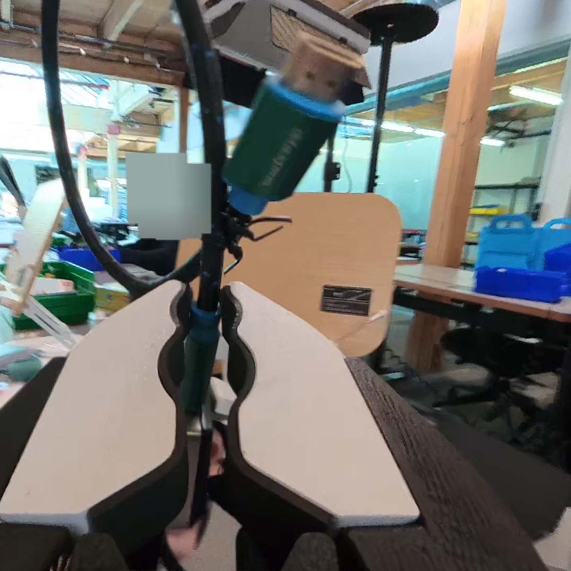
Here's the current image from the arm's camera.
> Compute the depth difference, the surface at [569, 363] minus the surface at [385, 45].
-59.8 centimeters
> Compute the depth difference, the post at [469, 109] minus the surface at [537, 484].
233.0 centimeters
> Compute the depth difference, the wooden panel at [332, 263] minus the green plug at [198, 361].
50.5 centimeters
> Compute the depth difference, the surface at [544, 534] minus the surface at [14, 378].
-9.2 centimeters
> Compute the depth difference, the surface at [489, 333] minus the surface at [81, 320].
127.0 centimeters
